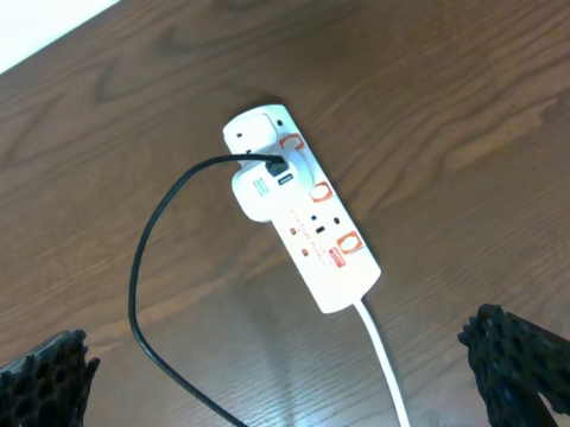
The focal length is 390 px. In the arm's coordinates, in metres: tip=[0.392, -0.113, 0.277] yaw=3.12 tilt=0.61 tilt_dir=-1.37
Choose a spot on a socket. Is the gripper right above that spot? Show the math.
Socket: pixel (320, 231)
Where the gripper would land: (307, 295)
Offset right in the image ≈ 0.013 m
Offset up in the image ≈ 0.058 m
Image right, in the arm's axes = (cos(yaw), sin(yaw)) = (cos(3.12), sin(3.12)) = (-1.000, 0.022)
Image up, in the arm's axes = (-sin(yaw), cos(yaw)) = (-0.022, -1.000)
Move = offset right · image right + offset up · image up = 0.013 · (-1.000, 0.022) + 0.058 · (-0.022, -1.000) = (-0.014, -0.058) m
Goal = tip + move = (0.392, -0.113) + (-0.014, -0.058) = (0.378, -0.171) m
Length of the move = √((-0.014)² + (-0.058)²) = 0.060 m
Lined up (within 0.02 m)? 0.060 ≥ 0.02, so no
